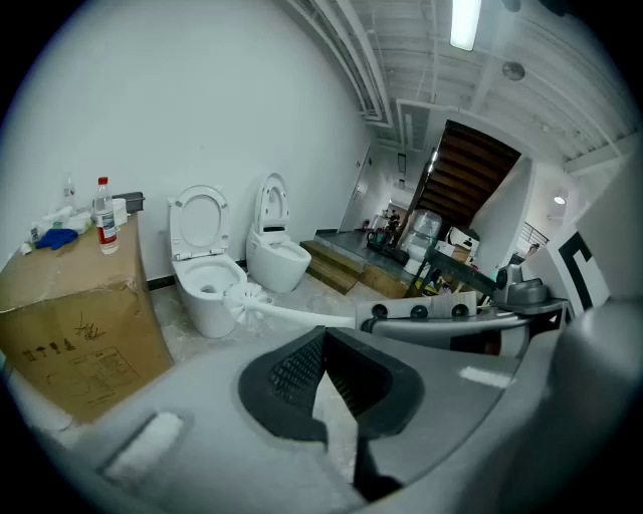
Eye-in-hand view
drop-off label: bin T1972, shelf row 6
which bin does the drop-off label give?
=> T1972
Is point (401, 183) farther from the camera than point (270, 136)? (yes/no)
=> yes
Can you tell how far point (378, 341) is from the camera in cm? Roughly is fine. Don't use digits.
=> eight centimetres
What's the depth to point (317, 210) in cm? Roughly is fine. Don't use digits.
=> two hundred thirty-two centimetres
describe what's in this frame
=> A wide-angle view of a white-walled room with two open toilets, a cardboard box with a bottle and other items on top, and a staircase in the background.
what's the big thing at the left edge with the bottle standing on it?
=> a cardboard box
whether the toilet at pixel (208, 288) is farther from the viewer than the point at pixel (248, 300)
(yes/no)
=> yes
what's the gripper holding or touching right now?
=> looks like a white-handled brush with a round bristly head
